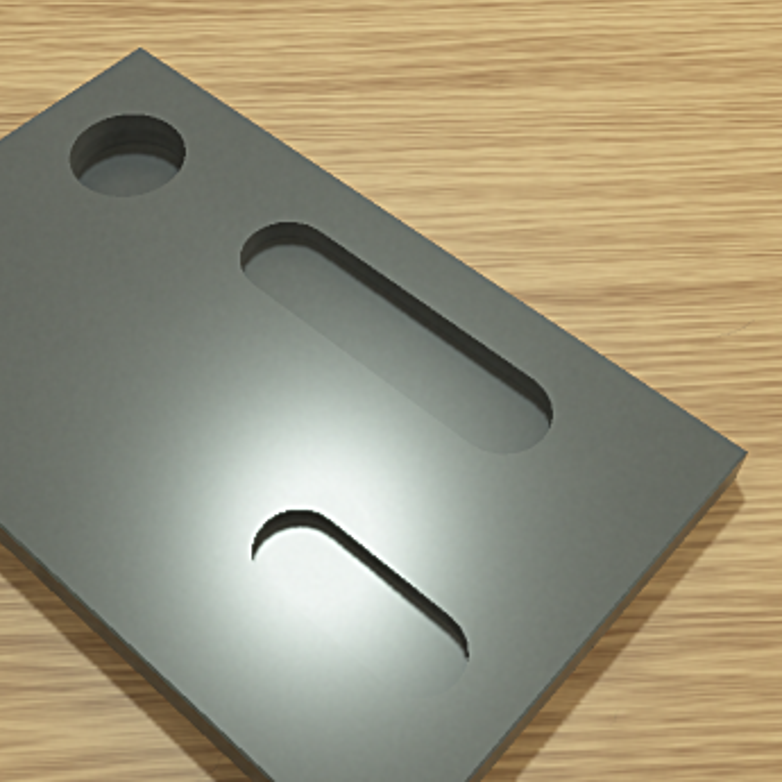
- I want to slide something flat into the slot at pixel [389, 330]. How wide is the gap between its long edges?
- roughly 2 cm
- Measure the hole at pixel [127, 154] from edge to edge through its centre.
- roughly 3 cm
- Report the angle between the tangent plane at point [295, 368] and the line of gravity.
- roughly 90°
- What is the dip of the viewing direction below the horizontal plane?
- roughly 55°
